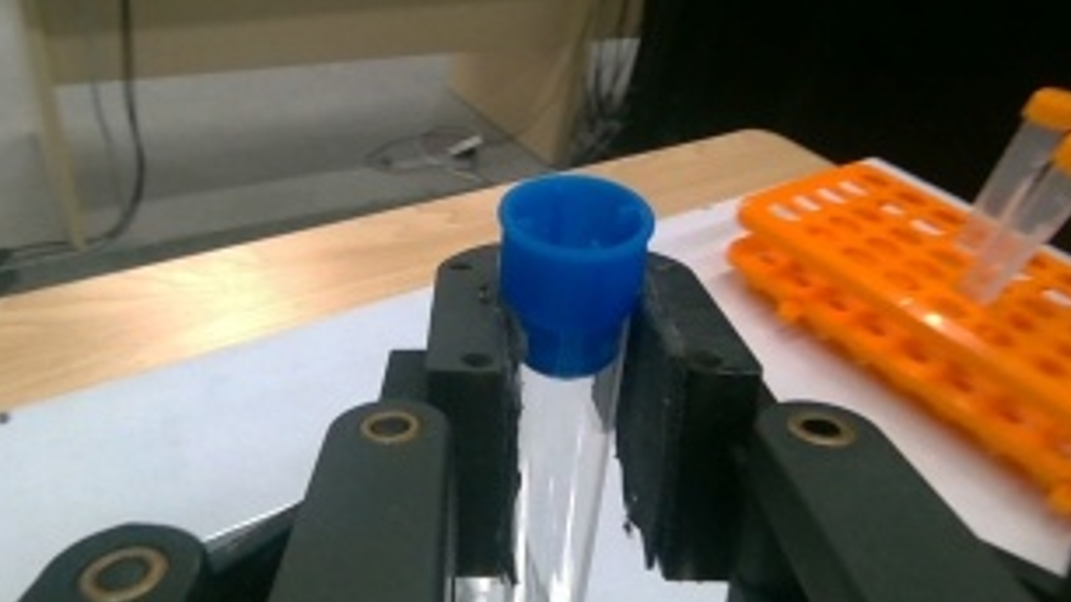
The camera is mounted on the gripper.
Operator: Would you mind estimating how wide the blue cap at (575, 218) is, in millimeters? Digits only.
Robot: 17
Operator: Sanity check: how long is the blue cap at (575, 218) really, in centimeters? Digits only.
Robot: 2.6
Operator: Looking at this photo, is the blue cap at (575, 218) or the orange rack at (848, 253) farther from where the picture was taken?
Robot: orange rack
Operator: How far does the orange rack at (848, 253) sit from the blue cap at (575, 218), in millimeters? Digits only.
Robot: 319
